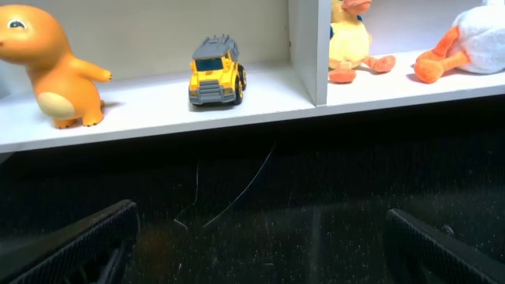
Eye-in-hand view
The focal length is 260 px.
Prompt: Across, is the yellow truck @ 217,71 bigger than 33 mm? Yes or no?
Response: yes

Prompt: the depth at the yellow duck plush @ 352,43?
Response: Somewhere near 33.2 cm.

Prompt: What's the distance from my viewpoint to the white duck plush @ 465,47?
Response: Its depth is about 29.1 cm.

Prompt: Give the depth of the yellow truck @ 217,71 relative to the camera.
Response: 31.3 cm.

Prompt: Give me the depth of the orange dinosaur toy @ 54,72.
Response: It's about 28.9 cm away.

